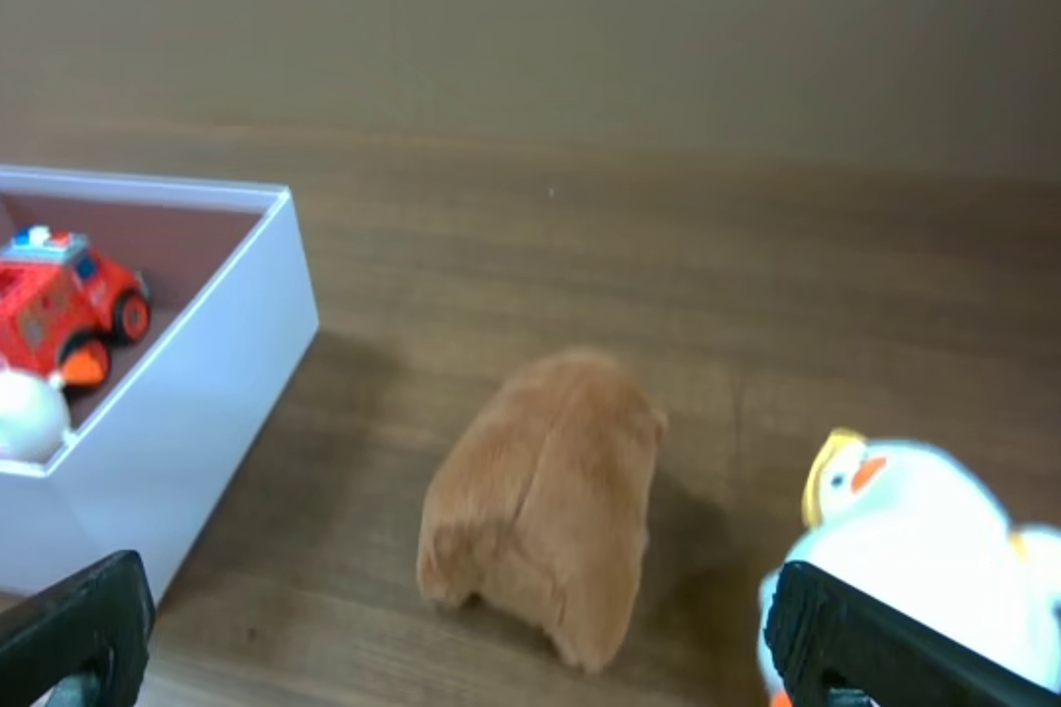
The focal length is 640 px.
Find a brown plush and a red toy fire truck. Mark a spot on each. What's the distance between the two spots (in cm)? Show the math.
Brown plush: pixel (537, 497), depth ≈ 20.0 cm
Red toy fire truck: pixel (48, 295), depth ≈ 31.5 cm
Difference across the image ≈ 24.3 cm
Depth difference = 31.5 - 20.0 = 11.5 cm
Total distance = √(difference across the image² + depth difference²) = √(24.3² + 11.5²) = 26.9 cm
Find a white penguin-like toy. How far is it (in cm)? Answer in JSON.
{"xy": [912, 533], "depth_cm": 18.5}
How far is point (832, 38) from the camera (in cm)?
49.4
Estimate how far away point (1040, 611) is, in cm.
17.6
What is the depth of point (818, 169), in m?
0.55
